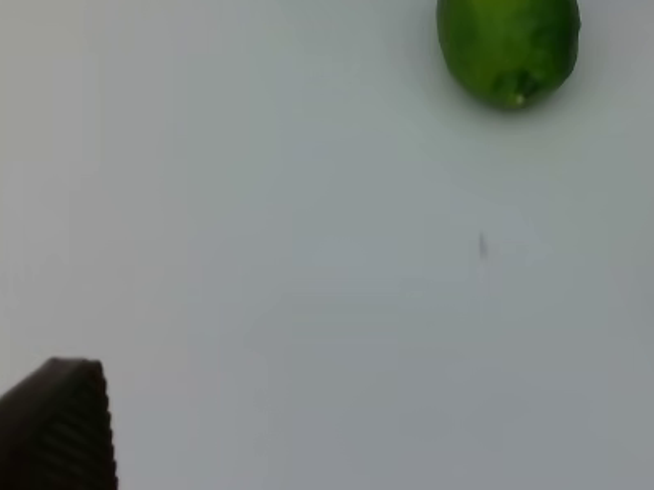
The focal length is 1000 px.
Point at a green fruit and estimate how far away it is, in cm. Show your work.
Position in the image: (508, 15)
Edges: (437, 24), (579, 24)
Apparent size = 579 − 437 = 142 px
True size ≈ 6.1 cm
Distance = focal length × true size ÷ apparent size = 1000 × 6.1 ÷ 142 = 43.0 cm
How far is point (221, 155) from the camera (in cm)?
44.0
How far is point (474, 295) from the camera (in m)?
0.393
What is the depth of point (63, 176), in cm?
43.5
